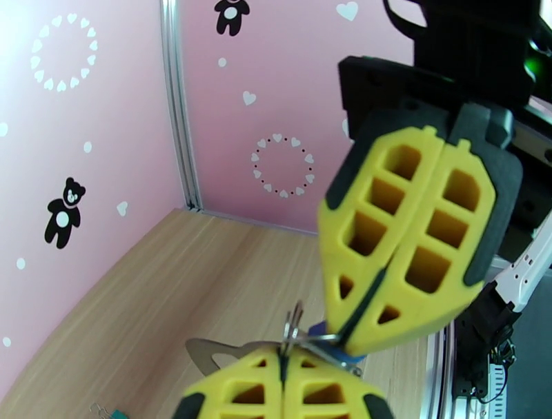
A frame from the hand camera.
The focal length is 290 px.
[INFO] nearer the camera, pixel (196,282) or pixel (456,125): Pixel (456,125).
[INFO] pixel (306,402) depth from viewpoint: 7.4 centimeters.
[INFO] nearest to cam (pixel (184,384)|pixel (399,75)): Pixel (399,75).
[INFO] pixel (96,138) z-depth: 51.3 centimeters.
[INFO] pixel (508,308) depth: 29.0 centimeters.
